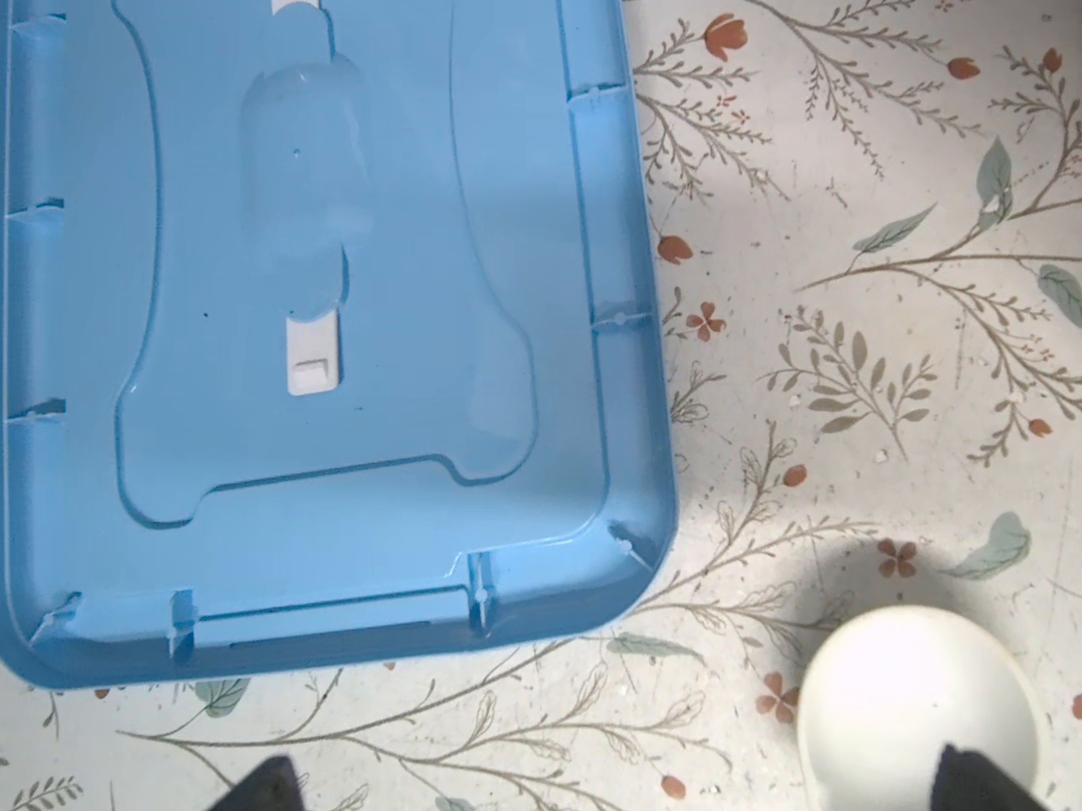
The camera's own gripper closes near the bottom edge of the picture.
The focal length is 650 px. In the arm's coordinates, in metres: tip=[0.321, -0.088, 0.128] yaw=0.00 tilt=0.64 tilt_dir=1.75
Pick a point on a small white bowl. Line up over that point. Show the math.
Small white bowl: at (917, 683)
Spot straight below the gripper: (661, 651)
Error right in the picture ≈ 0.077 m
Error up in the picture ≈ -0.006 m
Picture right, in the arm's axes = (cos(yaw), sin(yaw)) = (cos(0.00), sin(0.00)) = (1.000, 0.000)
Picture up, in the arm's axes = (-sin(yaw), cos(yaw)) = (0.000, 1.000)
Move = error right × picture right + error up × picture up = 0.077 × (1.000, 0.000) + (-0.006) × (0.000, 1.000) = (0.077, -0.006) m
New position = tip + move = (0.321, -0.088) + (0.077, -0.006) = (0.398, -0.094) m
Length of the move = √(0.077² + (-0.006)²) = 0.077 m
Lined up to begin with (within 0.02 m)? 0.077 ≥ 0.02, so no
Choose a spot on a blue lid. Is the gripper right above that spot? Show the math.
Blue lid: at (325, 410)
Spot straight below the gripper: (661, 651)
Error right in the picture ≈ -0.117 m
Error up in the picture ≈ 0.076 m
Picture right, in the arm's axes = (cos(yaw), sin(yaw)) = (cos(0.00), sin(0.00)) = (1.000, 0.000)
Picture up, in the arm's axes = (-sin(yaw), cos(yaw)) = (0.000, 1.000)
Move = error right × picture right + error up × picture up = -0.117 × (1.000, 0.000) + 0.076 × (0.000, 1.000) = (-0.117, 0.076) m
New position = tip + move = (0.321, -0.088) + (-0.117, 0.076) = (0.204, -0.012) m
Length of the move = √((-0.117)² + 0.076²) = 0.140 m
Lined up (within 0.02 m)? 0.140 ≥ 0.02, so no
